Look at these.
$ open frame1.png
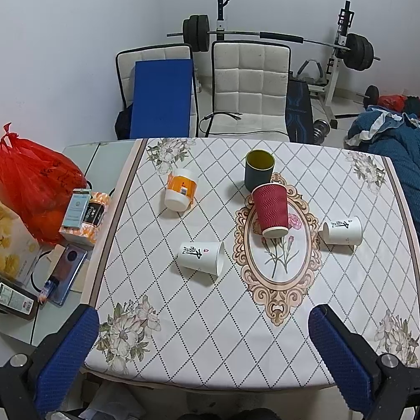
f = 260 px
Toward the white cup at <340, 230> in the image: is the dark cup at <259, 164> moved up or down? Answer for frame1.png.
down
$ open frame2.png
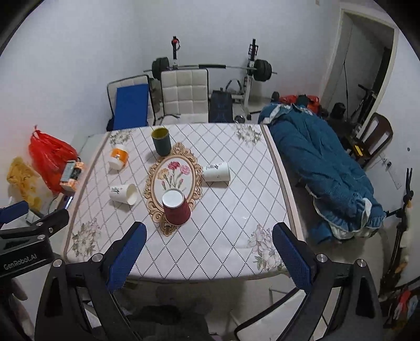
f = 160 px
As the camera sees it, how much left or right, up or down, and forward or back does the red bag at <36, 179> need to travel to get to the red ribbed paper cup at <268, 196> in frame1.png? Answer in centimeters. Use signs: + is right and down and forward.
[58.4, 5.4, 2.3]
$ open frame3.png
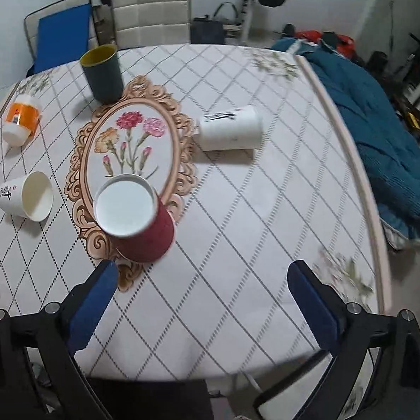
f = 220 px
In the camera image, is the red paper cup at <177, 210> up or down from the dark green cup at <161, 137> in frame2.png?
down
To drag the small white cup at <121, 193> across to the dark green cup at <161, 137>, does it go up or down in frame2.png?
up
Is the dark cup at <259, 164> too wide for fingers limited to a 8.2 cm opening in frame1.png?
no
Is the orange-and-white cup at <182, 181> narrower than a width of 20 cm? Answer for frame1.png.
yes
